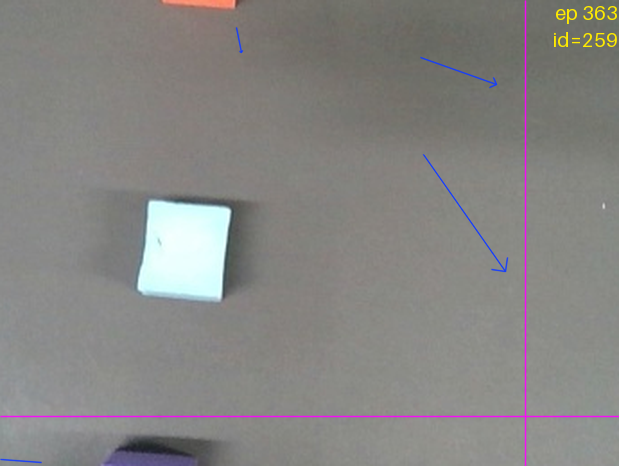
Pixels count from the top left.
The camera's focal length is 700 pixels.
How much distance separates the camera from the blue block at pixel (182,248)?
502 millimetres
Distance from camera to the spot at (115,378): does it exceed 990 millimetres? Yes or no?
no
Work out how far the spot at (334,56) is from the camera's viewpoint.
574 millimetres
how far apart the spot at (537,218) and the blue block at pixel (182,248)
294 millimetres
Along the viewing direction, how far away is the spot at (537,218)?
582 millimetres
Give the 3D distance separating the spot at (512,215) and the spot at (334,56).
197 millimetres
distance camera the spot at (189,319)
530 millimetres
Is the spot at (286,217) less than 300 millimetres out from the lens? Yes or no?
no
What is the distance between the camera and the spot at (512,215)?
579 millimetres
